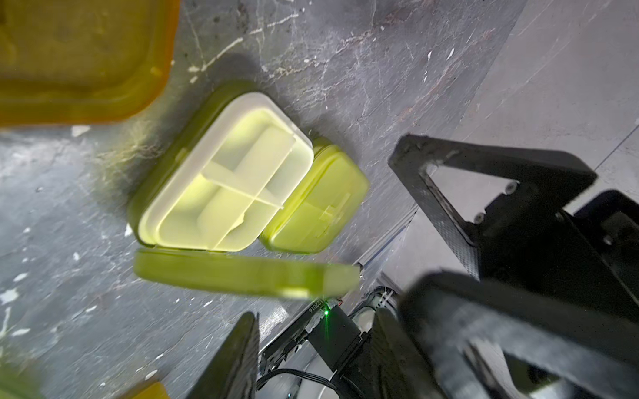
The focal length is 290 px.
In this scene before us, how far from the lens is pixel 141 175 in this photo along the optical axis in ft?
0.338

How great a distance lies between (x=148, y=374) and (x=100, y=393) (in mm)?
31

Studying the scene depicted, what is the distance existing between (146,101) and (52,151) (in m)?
0.028

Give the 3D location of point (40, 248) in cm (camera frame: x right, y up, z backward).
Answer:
(-8.8, -1.4, -9.3)

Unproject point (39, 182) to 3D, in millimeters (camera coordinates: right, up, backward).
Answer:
(-79, 5, -81)

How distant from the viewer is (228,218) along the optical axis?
124 millimetres

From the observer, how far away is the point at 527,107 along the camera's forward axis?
437 mm

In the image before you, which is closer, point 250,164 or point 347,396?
point 250,164

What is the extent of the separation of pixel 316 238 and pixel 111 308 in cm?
11.7

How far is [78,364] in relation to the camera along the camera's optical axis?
0.465 feet

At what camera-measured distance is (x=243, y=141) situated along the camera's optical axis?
0.338ft

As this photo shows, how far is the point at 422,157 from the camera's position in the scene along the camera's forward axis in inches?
4.69

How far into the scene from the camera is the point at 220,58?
0.313 feet

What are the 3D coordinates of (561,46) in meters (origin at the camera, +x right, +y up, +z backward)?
(0.328, 0.196, -0.380)

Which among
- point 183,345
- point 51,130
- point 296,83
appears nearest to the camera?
point 51,130

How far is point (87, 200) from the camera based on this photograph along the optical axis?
0.094m

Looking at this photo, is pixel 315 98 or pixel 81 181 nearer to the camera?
pixel 81 181

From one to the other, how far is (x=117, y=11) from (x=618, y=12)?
0.518 metres

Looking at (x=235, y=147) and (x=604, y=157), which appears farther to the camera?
(x=604, y=157)

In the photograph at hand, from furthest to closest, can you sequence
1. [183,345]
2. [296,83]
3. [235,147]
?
1. [183,345]
2. [296,83]
3. [235,147]

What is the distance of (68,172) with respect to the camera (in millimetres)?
85

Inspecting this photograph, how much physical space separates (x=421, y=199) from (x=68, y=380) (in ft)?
0.595

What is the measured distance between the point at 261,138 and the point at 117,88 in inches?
1.87
